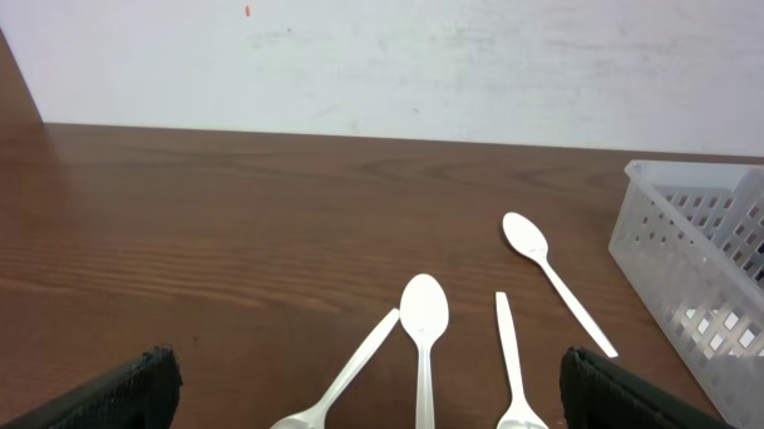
- If someone wants the gripper to touch the white spoon at (526,237), which way, left or right, should they move it in the camera's view?
[A] left
[B] right
- [B] right
- Which side of the photo is the white spoon at (526,237) not on, left or right?
[A] right
[B] left
- [B] left
